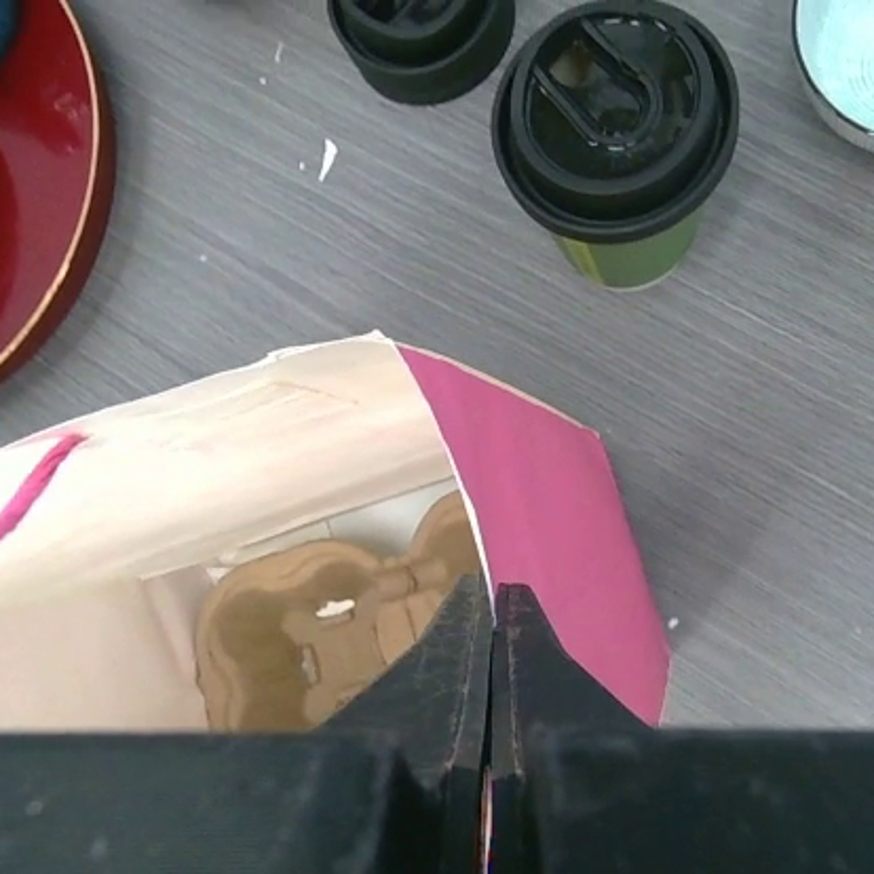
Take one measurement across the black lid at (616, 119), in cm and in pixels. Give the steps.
Actual size ~ 8.5 cm
Endpoints: (497, 129), (737, 110)
Size in pixels = sqrt((737 - 497)**2 + (129 - 110)**2) = 241 px
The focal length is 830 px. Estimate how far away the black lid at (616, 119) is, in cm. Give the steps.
Depth = focal length * actual size / size in pixels = 830 * 8.5 / 241 = 29.3 cm
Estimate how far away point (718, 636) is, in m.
0.38
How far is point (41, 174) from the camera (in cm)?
46.7
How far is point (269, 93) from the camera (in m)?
0.45
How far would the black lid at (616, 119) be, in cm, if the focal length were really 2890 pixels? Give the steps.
Depth = focal length * actual size / size in pixels = 2890 * 8.5 / 241 = 101.9 cm
